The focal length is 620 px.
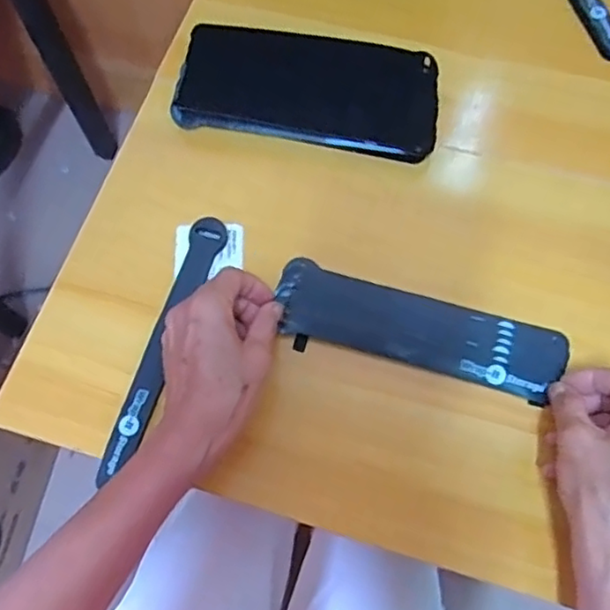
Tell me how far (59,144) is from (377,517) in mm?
958

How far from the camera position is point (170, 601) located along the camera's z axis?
1.497 ft

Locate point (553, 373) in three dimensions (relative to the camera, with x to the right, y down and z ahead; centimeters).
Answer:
(16.5, 4.5, 41.3)

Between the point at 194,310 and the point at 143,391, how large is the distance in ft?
0.268

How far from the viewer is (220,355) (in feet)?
1.172

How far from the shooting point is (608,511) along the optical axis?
1.048 ft

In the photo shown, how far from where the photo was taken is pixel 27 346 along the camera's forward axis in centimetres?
42.6

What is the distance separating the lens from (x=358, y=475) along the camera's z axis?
0.424 meters

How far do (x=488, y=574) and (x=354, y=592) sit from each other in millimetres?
106

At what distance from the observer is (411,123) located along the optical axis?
48.4 centimetres

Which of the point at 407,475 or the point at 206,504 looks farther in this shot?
the point at 206,504

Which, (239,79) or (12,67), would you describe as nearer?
(239,79)

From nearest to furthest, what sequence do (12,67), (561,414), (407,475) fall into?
(561,414) < (407,475) < (12,67)

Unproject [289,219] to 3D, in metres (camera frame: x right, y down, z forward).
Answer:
(-0.012, -0.065, 0.477)

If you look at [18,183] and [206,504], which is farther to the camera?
[18,183]

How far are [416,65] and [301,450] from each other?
0.309 metres

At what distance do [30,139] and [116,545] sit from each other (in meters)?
0.992

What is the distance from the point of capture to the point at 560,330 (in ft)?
1.400

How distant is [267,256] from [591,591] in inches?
11.35

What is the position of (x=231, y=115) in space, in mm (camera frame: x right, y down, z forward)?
(-59, -151, 494)

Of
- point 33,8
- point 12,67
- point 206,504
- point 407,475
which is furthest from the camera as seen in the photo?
point 12,67

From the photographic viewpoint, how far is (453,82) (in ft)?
1.626

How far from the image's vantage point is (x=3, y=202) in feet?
3.580
